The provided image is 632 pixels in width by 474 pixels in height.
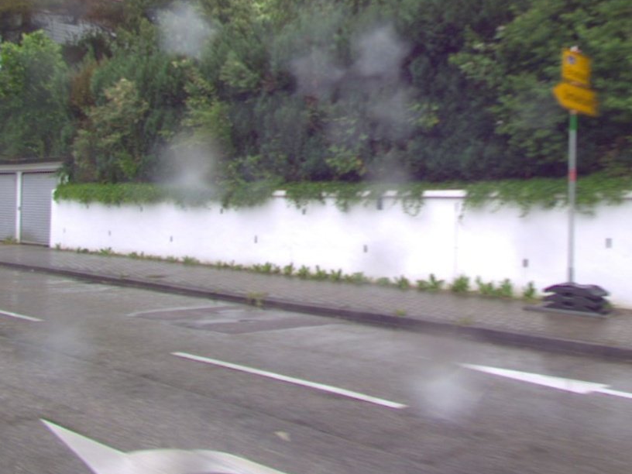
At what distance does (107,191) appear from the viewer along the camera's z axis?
65.9 feet

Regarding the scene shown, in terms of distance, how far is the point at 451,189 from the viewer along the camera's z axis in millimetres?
12255

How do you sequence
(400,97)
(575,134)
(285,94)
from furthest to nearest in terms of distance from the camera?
(285,94), (400,97), (575,134)

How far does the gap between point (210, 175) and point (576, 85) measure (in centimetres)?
966

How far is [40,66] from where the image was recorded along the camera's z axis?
1129 inches

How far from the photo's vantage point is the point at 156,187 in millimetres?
18534

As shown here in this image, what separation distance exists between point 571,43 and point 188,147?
10.1 m

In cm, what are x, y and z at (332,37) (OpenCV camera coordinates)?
(33, -364, 1433)

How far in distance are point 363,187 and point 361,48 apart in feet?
8.12

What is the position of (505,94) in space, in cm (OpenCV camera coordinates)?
(287, -210, 1136)

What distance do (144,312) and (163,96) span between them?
5.07 meters

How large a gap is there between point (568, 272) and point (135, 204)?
11.9 metres

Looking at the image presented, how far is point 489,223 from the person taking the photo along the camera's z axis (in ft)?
38.8

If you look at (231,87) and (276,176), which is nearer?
(276,176)

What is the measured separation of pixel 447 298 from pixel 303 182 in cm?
392

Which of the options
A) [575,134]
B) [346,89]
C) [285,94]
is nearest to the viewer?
[575,134]

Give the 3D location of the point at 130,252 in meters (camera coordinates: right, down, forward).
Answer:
(-4.55, 0.34, 19.77)

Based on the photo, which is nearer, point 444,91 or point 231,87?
point 444,91

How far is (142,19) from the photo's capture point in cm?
3640

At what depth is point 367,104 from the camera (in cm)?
1404

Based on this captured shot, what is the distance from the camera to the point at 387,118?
1363 cm

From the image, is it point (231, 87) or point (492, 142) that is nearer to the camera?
point (492, 142)

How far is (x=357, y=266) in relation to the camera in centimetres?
1395
